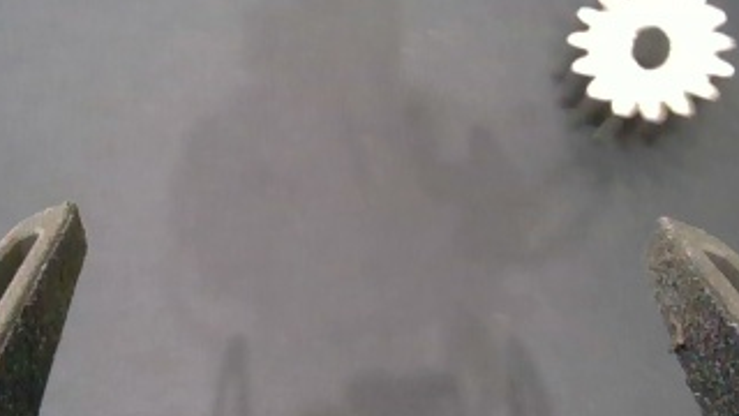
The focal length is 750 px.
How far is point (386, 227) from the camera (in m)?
0.283
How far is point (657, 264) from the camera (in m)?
0.123
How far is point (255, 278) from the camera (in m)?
0.286
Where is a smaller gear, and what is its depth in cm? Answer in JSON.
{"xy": [650, 40], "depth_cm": 25.6}
